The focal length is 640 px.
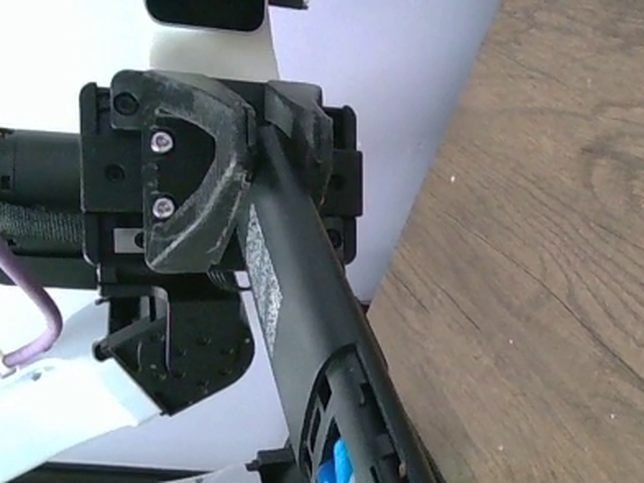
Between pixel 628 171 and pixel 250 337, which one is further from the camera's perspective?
pixel 628 171

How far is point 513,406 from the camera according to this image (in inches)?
17.73

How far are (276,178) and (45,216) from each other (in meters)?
0.17

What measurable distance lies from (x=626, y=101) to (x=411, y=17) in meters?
0.29

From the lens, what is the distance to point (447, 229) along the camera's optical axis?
594 mm

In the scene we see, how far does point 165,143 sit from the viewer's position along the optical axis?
0.21 meters

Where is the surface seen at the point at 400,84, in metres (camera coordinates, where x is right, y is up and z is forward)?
(0.083, 0.163, 0.682)

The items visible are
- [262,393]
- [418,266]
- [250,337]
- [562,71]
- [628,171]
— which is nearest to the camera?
[250,337]

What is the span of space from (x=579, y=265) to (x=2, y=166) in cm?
34.1

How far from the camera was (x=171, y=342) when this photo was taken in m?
0.33

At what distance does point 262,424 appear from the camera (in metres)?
0.84

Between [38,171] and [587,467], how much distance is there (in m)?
0.34

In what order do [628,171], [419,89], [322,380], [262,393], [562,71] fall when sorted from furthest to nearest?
[262,393] > [419,89] > [562,71] > [628,171] > [322,380]

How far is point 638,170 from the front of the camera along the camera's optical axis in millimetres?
394

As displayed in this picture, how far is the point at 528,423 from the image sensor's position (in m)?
0.43

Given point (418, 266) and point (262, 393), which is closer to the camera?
point (418, 266)

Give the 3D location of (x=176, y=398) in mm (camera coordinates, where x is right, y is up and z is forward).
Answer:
(-77, -84, 348)

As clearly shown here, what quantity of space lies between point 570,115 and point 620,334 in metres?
0.18

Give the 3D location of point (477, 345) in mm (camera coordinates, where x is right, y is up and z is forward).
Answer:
(127, -85, 509)

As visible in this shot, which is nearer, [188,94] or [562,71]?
[188,94]

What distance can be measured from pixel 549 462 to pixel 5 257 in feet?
1.11

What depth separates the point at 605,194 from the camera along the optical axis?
417 mm

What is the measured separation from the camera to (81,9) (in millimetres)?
587
